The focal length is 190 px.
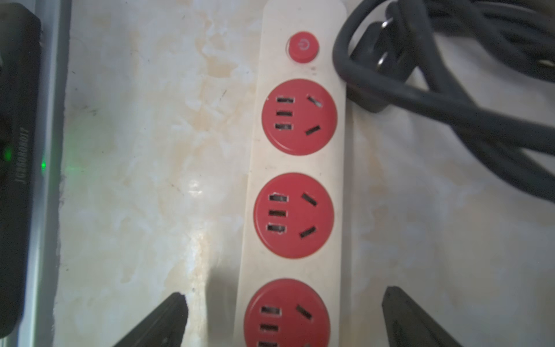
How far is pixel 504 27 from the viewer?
11.6 centimetres

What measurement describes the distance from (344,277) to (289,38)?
13.0 centimetres

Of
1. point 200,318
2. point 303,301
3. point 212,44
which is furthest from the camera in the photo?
point 212,44

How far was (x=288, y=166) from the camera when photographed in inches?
3.75

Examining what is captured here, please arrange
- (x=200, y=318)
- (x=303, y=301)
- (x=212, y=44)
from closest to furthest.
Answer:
(x=303, y=301) → (x=200, y=318) → (x=212, y=44)

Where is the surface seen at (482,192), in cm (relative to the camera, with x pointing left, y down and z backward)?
(-12.5, 0.4, -11.7)

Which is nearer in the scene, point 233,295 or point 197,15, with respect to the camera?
point 233,295

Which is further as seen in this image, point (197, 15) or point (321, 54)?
point (197, 15)

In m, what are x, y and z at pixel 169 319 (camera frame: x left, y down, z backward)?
(0.043, 0.051, -0.080)

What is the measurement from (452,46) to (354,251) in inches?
5.61

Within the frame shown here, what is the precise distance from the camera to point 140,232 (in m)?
0.122

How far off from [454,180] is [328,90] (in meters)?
0.094

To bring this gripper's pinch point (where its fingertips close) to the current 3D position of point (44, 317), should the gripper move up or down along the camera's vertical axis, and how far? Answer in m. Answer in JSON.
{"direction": "down", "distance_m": 0.022}

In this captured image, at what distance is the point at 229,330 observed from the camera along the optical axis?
0.112 meters

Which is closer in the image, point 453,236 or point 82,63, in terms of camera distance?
point 453,236

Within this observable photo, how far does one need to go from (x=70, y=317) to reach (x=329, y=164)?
173 millimetres

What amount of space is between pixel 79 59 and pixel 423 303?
0.269 m

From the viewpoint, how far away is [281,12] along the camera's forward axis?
111 millimetres

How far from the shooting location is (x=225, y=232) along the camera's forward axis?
120 mm

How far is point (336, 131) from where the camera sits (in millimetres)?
97

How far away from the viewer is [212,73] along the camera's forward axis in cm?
13.4

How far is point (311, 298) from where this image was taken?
0.085 metres

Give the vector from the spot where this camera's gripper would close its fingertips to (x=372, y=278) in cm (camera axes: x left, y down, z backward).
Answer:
(-5.2, -0.1, -1.8)

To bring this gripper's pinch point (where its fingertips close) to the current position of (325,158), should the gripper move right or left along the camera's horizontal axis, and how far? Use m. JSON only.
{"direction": "right", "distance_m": 0.020}

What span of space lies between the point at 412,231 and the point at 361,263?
35 mm

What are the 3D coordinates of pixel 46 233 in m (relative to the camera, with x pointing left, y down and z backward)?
(0.140, 0.027, -0.119)

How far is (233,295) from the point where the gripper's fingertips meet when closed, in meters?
0.037
